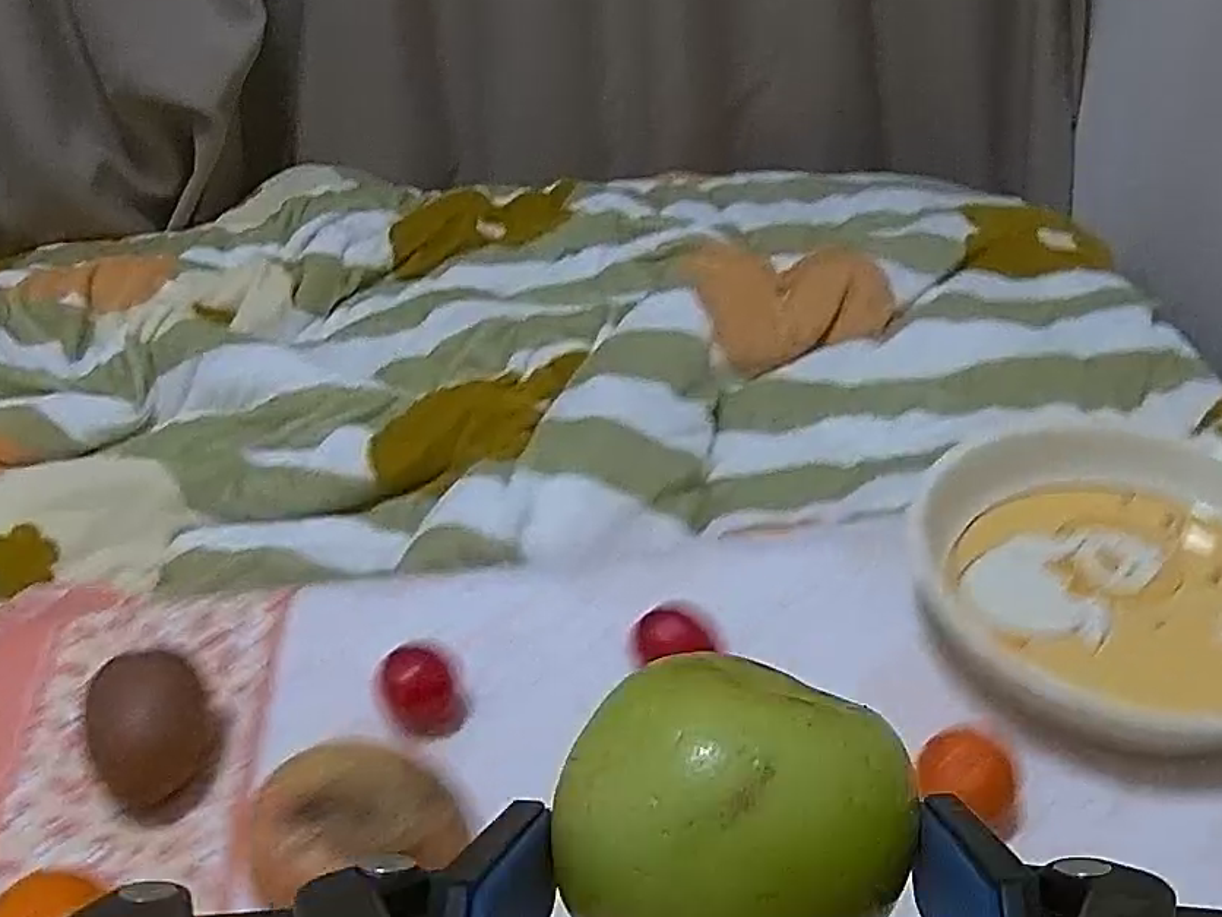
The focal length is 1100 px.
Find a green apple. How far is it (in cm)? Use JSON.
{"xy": [735, 846], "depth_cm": 13.1}
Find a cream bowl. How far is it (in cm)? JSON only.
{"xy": [1145, 614], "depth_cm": 43.5}
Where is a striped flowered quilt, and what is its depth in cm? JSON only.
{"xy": [450, 378], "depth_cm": 96.5}
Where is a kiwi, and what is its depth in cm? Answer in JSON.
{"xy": [146, 724], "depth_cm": 34.4}
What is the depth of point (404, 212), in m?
1.25
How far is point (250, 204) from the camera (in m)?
1.25
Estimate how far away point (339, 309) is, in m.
1.08
